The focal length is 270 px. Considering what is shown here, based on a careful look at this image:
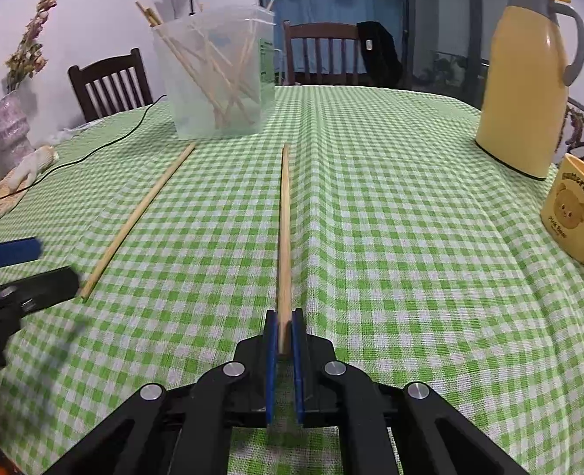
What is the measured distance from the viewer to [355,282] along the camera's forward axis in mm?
151

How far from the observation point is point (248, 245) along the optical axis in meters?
0.18

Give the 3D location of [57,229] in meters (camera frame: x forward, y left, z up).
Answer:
(0.208, 0.256, 0.012)

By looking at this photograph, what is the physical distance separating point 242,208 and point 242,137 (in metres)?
0.17

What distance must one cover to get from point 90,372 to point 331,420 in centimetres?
13.4

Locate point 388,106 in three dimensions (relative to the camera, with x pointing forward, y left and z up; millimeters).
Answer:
(455, -190, 258)

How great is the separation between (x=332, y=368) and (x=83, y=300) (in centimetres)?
17.2

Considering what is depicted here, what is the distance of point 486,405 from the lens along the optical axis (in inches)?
3.33

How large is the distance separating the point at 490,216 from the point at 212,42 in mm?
351

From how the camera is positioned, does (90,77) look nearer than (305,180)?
No

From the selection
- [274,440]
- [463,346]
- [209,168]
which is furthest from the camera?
[209,168]

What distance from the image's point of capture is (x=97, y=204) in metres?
0.23

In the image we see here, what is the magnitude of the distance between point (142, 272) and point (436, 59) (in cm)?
245.6

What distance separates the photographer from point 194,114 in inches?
12.66

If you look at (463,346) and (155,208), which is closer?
(463,346)

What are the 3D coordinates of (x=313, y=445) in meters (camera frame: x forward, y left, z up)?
(0.083, -0.009, -0.083)

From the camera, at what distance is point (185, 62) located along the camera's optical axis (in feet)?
0.88

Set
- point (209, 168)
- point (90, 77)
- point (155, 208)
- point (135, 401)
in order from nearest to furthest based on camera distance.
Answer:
point (135, 401) < point (155, 208) < point (209, 168) < point (90, 77)

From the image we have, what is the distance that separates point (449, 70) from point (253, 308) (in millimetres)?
2493

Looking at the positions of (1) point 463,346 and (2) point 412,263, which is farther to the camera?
(2) point 412,263

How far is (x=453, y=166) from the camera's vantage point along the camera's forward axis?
0.26m

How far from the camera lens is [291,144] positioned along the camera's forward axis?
0.996ft

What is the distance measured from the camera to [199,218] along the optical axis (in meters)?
0.20
